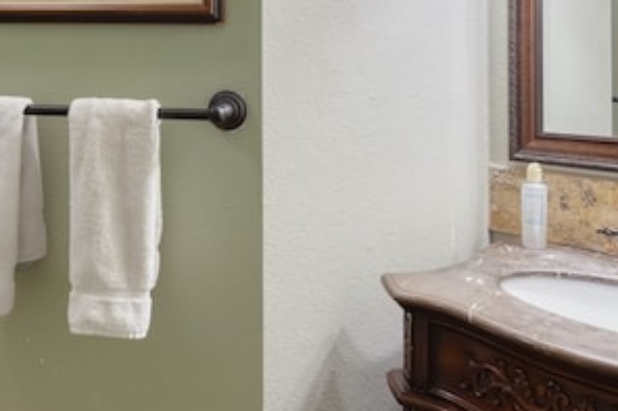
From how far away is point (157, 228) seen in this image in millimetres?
982

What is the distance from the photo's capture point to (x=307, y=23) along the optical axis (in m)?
1.02

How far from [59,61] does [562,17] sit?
3.42 ft

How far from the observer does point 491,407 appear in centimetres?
101

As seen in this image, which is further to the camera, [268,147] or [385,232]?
[385,232]

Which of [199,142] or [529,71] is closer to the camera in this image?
[199,142]

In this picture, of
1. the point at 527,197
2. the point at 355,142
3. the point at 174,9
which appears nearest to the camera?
the point at 174,9

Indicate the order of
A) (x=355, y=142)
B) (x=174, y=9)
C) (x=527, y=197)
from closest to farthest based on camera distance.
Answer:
1. (x=174, y=9)
2. (x=355, y=142)
3. (x=527, y=197)

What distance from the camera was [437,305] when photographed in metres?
1.03

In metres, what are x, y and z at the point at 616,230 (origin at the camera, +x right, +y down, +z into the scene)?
(0.58, 0.04, 1.36)

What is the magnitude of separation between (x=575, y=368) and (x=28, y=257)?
2.76 feet

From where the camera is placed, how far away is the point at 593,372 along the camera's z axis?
875 mm

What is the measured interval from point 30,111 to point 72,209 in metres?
0.20

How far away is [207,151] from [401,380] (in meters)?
0.50

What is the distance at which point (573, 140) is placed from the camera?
1.42 m

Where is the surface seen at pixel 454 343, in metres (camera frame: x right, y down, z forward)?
(0.21, 0.20, 1.05)

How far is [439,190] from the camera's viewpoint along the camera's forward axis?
1.38 m

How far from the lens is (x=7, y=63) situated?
42.6 inches

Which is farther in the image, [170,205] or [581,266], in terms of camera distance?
[581,266]

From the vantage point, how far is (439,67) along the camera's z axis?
4.40 ft

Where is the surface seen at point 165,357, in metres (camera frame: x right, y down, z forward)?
(-0.25, 0.26, 1.09)

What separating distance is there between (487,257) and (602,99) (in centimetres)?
41

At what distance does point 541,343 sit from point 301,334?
363mm
